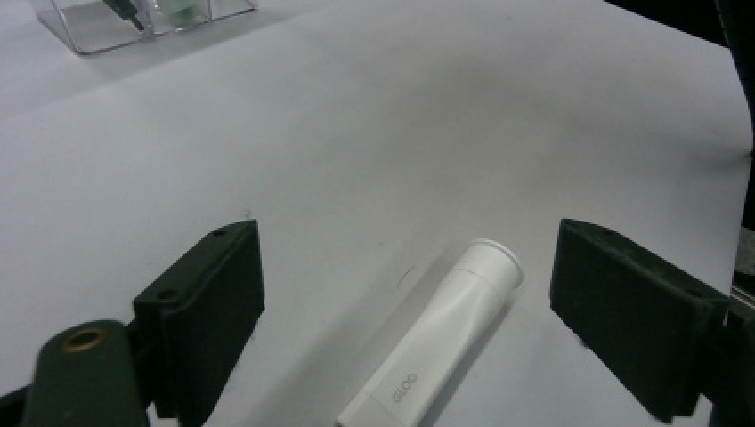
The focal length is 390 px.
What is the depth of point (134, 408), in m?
0.046
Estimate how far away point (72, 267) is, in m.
0.145
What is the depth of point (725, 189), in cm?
25.3
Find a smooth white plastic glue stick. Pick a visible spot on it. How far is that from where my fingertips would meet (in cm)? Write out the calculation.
Where the fingertips would meet: at (410, 239), depth ~ 11.4 cm
Smooth white plastic glue stick: at (392, 402), depth ~ 11.6 cm
Ahead = object depth - fingertip depth = 11.6 - 11.4 = 0.2 cm
Right of the fingertips ~ -0.5 cm
Down from the fingertips ~ 5.0 cm
Total distance = sqrt(ahead**2 + right**2 + down**2) = sqrt(0.2**2 + (-0.5)**2 + 5.0**2) = 5.0 cm
